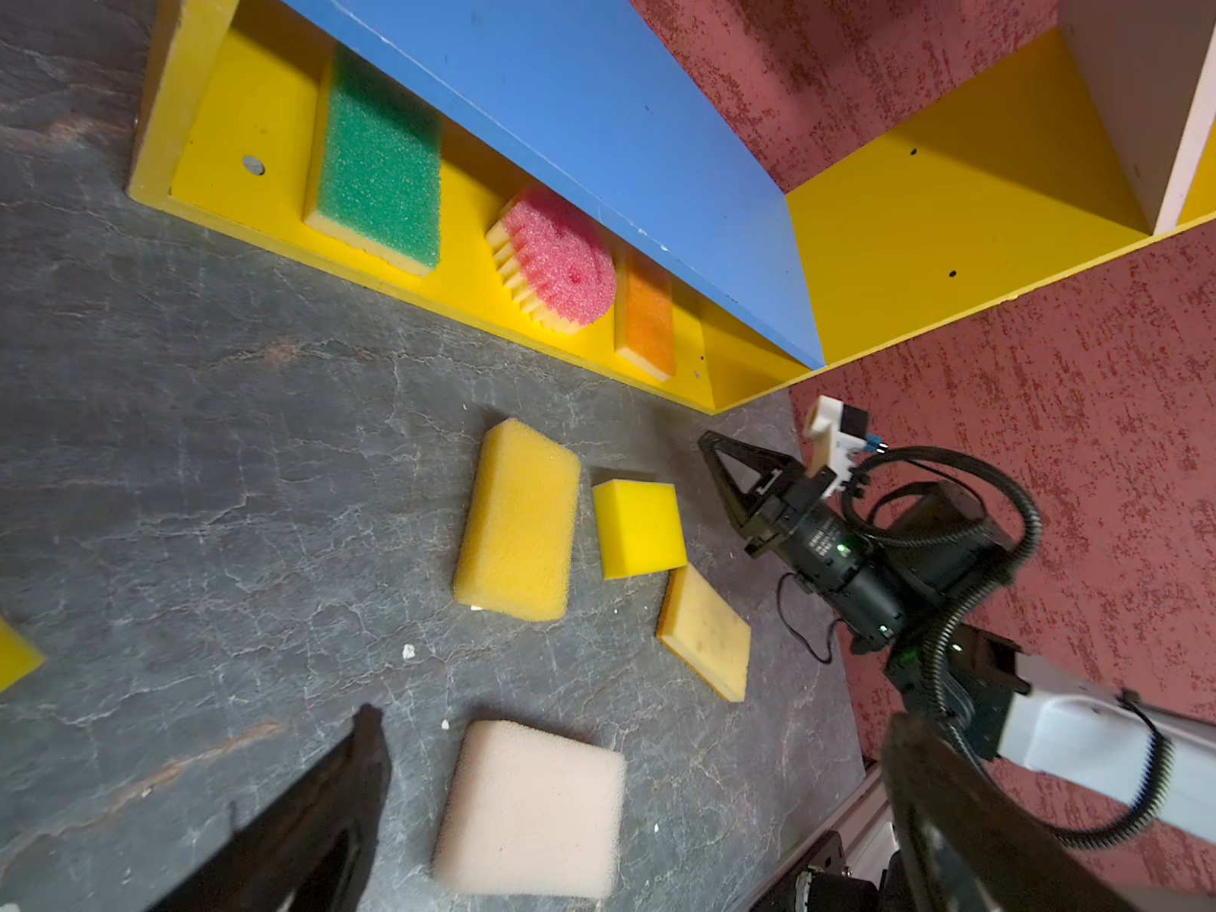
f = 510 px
Input: Using the wrist camera's axes, express the position of the green sponge at pixel (375, 137) relative to the golden rectangular foam sponge at pixel (704, 631) as left/right, up/down and forward/back distances.
Output: 217 mm to the left, 324 mm up and 147 mm back
Input: The golden rectangular foam sponge at pixel (704, 631) doesn't move. Which way, right or left, does the bright yellow sponge at pixel (512, 574) need to travel in the image to reach it?
Output: Right
Input: quick depth q: does the bright yellow sponge at pixel (512, 574) need to go farther from the cam or closer to the cam to get to the golden rectangular foam sponge at pixel (704, 631)?
Output: Farther
Input: Thinking about the golden rectangular foam sponge at pixel (704, 631), would the cream rectangular foam sponge at pixel (532, 815) need to go farther away from the camera or closer to the camera to end up in the same spot?
Output: Farther
Input: Does the bright yellow sponge at pixel (512, 574) come in narrower than 30 mm? Reply YES or NO.
Output: NO
Input: Should the cream rectangular foam sponge at pixel (532, 815) go down or up in the frame in order to reach the bright yellow sponge at pixel (512, 574)?
Output: Up
